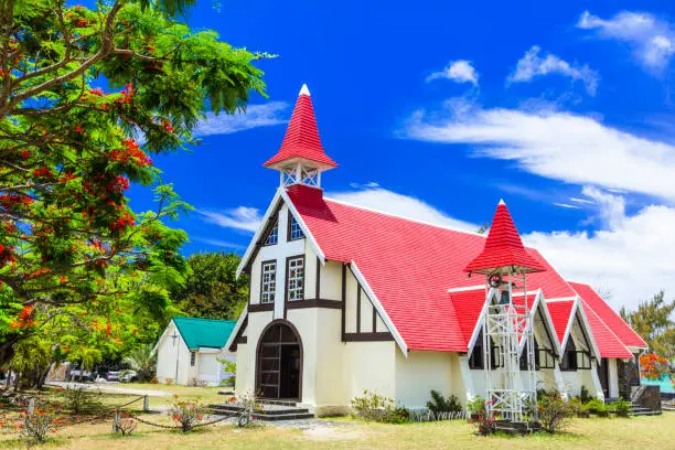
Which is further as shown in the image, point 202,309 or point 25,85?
point 202,309

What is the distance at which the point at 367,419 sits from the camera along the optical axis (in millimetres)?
22219

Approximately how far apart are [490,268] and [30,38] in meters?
17.0

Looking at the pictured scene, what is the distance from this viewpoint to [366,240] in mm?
26719

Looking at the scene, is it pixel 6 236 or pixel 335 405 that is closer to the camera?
pixel 6 236

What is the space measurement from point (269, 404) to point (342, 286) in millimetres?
5625

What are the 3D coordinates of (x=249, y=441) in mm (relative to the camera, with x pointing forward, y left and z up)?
(16031, 2356, -5823)

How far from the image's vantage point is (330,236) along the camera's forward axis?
2531 centimetres

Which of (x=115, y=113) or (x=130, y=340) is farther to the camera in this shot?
(x=130, y=340)

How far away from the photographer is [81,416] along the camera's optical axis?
2072 cm

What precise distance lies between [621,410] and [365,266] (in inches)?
531

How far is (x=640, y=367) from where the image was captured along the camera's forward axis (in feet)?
116

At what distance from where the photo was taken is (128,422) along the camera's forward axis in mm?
17688

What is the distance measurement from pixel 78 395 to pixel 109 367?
4000cm

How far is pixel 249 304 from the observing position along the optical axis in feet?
90.3

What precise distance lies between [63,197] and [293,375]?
18.0 m

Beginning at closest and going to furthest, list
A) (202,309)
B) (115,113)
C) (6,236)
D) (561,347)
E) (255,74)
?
(255,74) < (115,113) < (6,236) < (561,347) < (202,309)

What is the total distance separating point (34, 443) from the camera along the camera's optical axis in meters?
14.6

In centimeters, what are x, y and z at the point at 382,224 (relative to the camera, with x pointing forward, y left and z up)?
(2922, -219, 3)

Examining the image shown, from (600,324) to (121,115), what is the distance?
97.7 ft

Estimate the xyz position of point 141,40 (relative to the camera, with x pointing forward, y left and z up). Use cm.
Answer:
(877, 288, 272)

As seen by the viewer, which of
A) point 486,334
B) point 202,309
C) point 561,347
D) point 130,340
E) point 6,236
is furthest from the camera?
point 202,309

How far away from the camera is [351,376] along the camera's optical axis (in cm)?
2405
